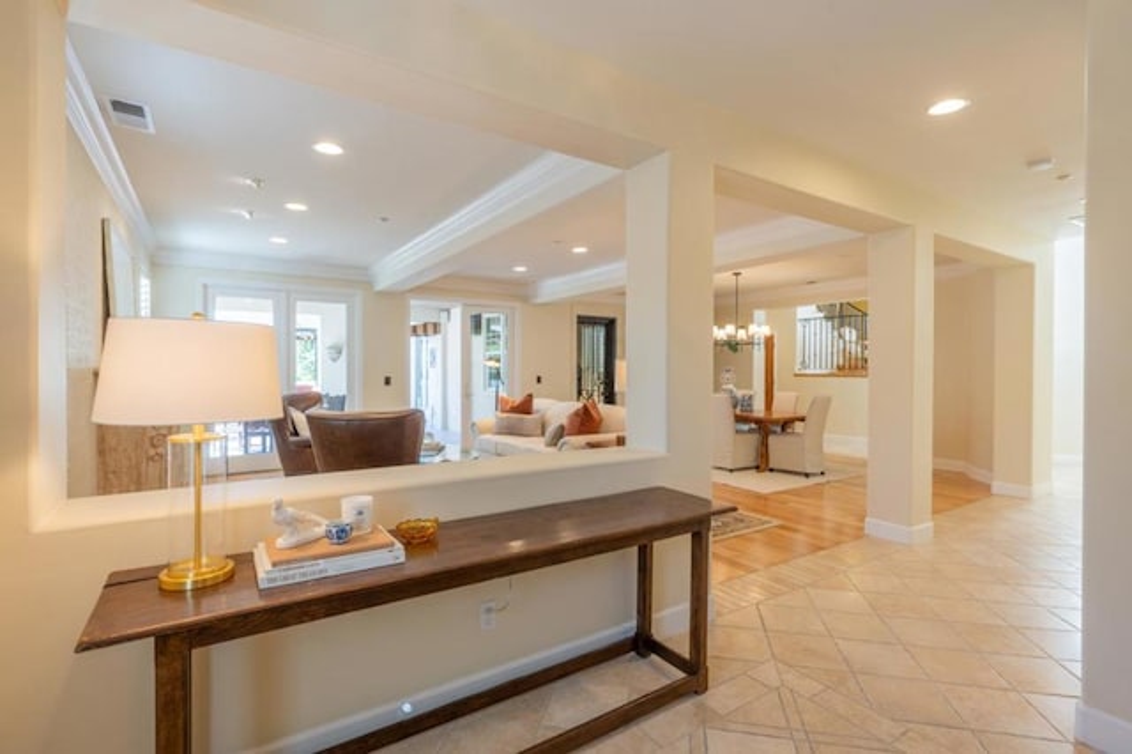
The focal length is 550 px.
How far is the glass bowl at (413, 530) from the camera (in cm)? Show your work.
Edges: (393, 531), (439, 525)
Actual size ≈ 14.2 cm
Apparent size = √((439 - 393)² + (531 - 525)²) = 46 px
Depth = focal length × actual size / apparent size = 550 × 14.2 / 46 = 169.8 cm
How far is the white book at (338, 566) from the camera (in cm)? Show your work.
Edges: (255, 564), (405, 560)
Actual size ≈ 38.2 cm
Apparent size = √((405 - 255)² + (564 - 560)²) = 150 px
Depth = focal length × actual size / apparent size = 550 × 38.2 / 150 = 140.1 cm
